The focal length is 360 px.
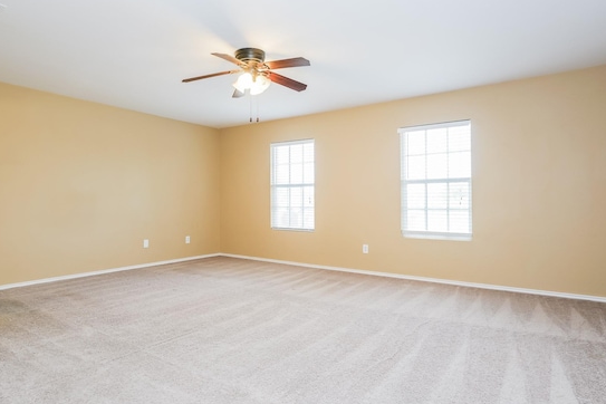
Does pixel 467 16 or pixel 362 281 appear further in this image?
pixel 362 281

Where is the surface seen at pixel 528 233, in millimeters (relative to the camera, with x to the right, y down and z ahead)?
(2617, 368, 4195)

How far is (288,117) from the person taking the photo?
6.16m

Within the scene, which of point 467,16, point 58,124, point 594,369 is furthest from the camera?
point 58,124

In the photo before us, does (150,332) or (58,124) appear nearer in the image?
(150,332)

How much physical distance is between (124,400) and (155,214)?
4450mm

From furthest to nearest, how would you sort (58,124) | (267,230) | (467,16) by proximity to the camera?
(267,230) > (58,124) > (467,16)

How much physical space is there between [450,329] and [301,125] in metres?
4.01

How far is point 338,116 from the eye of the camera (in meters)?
5.63

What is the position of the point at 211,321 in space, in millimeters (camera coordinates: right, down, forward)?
(-825, 1078, 3218)

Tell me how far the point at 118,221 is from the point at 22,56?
8.75 feet

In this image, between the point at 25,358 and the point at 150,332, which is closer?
the point at 25,358

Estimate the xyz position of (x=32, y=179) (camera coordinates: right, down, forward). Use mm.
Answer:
(-3515, -299, 4595)

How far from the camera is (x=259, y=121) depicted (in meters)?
6.46

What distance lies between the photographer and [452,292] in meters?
4.25

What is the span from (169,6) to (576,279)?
477 centimetres

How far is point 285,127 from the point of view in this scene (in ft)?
20.4

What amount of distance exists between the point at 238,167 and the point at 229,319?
4046 millimetres

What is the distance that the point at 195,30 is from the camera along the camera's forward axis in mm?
2994

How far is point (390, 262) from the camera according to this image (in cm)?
513

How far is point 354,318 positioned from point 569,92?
342cm

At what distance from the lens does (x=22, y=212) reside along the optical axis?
4.50 meters

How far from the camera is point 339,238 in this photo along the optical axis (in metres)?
5.61
